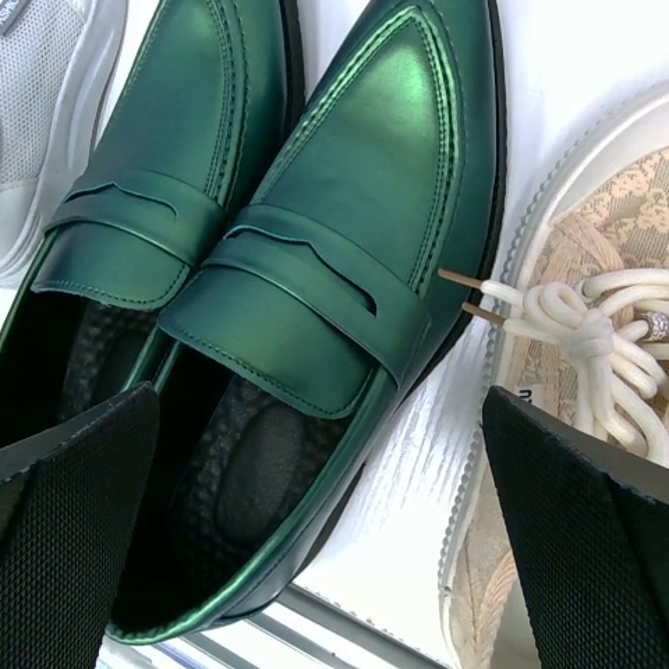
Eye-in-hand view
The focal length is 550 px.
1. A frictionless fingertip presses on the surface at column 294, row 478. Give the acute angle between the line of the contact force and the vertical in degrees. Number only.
7
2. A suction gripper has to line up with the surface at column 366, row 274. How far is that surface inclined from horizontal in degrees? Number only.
35
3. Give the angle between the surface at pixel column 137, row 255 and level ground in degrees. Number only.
40
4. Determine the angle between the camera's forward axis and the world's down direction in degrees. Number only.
19
